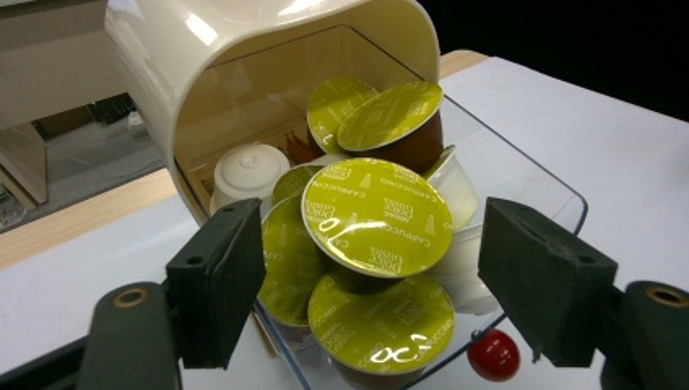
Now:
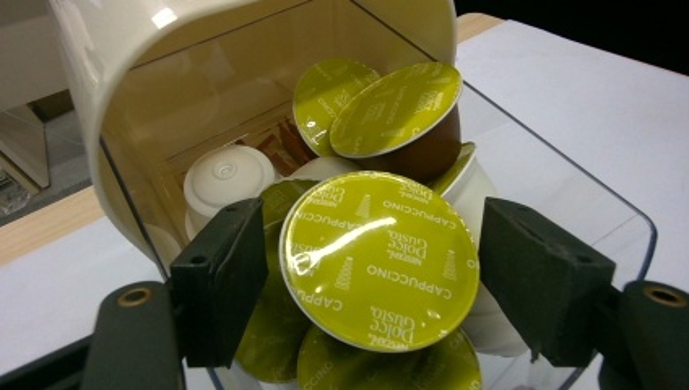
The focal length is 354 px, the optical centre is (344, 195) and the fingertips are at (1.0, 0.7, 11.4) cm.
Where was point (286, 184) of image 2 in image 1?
[302, 169]
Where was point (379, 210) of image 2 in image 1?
[377, 184]
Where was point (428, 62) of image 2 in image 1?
[418, 81]
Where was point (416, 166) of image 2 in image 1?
[407, 157]
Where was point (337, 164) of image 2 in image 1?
[342, 157]
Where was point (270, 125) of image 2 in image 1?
[279, 135]
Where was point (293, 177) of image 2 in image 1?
[308, 164]
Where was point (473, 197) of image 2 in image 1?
[453, 186]
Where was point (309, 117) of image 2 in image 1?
[320, 122]
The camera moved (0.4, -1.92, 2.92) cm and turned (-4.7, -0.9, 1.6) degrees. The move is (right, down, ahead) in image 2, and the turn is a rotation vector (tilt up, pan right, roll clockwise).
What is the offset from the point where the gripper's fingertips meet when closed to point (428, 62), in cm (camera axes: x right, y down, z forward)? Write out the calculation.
Same point in image 1: (418, 81)
Lens distortion: small
With the camera's turn undone = (418, 81) rotated by (4.7, 0.9, -1.6) degrees = (422, 45)
Disparity in y = 45 - 62 = -17 px
Pixels from centre = 45 - 195 = -150 px
Depth = (focal length × move down - pixels from centre × move ahead) / disparity = (354 × (-1.92) - (-150) × 2.92) / (-17) = (-679.68 - (-438)) / (-17) = -241.68 / (-17) = 14.2 cm
Right of the camera = (x - centre x) × depth / focal length = (428 - 344) × 14.2 / 354 = 3.4 cm
Down from the camera = (y - centre y) × depth / focal length = (62 - 195) × 14.2 / 354 = -5.3 cm
From the fingertips = (right, down, depth) - fingertips = (3.4, -5.3, 14.2) - (1.0, 0.7, 11.4) = (2.4, -6.0, 2.8) cm
Would the fingertips close on that exact spot? no
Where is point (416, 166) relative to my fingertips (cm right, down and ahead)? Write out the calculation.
Same point in image 1: (407, 157)
Lens distortion: small
With the camera's turn undone = (407, 157) rotated by (4.7, 0.9, -1.6) degrees = (412, 125)
Disparity in y = 125 - 166 = -41 px
Pixels from centre = 125 - 195 = -70 px
Depth = (focal length × move down - pixels from centre × move ahead) / disparity = (354 × (-1.92) - (-70) × 2.92) / (-41) = (-679.68 - (-204.4)) / (-41) = -475.28 / (-41) = 11.6 cm
Right of the camera = (x - centre x) × depth / focal length = (416 - 344) × 11.6 / 354 = 2.4 cm
Down from the camera = (y - centre y) × depth / focal length = (166 - 195) × 11.6 / 354 = -1.0 cm
From the fingertips = (right, down, depth) - fingertips = (2.4, -1.0, 11.6) - (1.0, 0.7, 11.4) = (1.4, -1.7, 0.2) cm
Would the fingertips close on that exact spot? maybe
